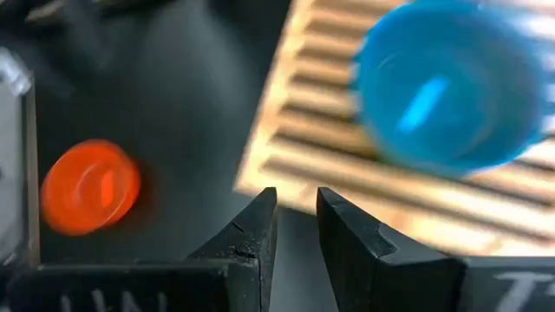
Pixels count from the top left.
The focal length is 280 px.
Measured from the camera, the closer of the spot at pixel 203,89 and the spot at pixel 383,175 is the spot at pixel 383,175.
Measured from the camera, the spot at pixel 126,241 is 406 millimeters away.
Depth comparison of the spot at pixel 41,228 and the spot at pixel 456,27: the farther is the spot at pixel 41,228.
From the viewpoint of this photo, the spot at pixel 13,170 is 442 millimeters away.
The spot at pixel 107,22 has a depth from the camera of 505 millimeters.
